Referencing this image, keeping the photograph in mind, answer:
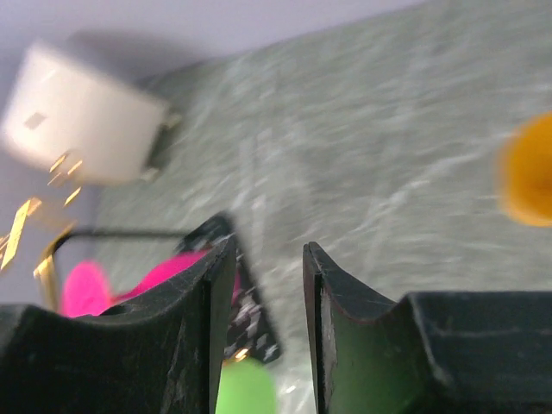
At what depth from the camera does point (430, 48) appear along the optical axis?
0.453 metres

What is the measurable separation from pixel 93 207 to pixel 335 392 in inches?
36.85

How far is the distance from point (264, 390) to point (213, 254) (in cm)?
31.8

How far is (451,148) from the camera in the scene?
428 millimetres

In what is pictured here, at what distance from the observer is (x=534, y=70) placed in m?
0.389

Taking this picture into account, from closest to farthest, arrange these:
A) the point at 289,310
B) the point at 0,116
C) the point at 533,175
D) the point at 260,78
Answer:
the point at 533,175, the point at 289,310, the point at 260,78, the point at 0,116

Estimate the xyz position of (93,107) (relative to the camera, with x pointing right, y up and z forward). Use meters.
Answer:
(-0.306, 0.158, 0.545)

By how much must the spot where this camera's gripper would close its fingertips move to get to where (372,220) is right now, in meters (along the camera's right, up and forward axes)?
(0.129, -0.005, 0.325)

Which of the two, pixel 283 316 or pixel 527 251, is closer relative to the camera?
pixel 527 251

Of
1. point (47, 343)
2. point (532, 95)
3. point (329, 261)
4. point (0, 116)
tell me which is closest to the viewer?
point (47, 343)

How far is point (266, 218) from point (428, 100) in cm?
29.9

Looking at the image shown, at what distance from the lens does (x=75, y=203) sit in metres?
0.833

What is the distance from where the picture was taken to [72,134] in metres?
0.546

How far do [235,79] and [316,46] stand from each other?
171 millimetres

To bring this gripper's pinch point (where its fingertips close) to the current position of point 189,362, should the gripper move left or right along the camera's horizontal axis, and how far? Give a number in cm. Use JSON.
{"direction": "left", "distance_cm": 1.8}

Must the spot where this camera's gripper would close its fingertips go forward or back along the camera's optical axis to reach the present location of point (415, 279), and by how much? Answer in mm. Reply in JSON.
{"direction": "forward", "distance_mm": 288}

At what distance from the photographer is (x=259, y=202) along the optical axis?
22.89 inches

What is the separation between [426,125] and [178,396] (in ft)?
1.492

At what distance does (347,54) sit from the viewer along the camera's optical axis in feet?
1.700

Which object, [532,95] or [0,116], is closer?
[532,95]

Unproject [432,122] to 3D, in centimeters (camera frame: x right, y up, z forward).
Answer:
(19.7, 10.9, 44.4)

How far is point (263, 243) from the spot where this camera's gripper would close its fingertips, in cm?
42.3

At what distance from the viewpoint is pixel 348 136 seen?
504 millimetres

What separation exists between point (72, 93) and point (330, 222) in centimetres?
45.1

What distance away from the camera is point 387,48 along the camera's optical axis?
485 millimetres

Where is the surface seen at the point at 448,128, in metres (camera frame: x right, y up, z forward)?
(0.213, 0.098, 0.432)

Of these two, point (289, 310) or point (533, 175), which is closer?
point (533, 175)
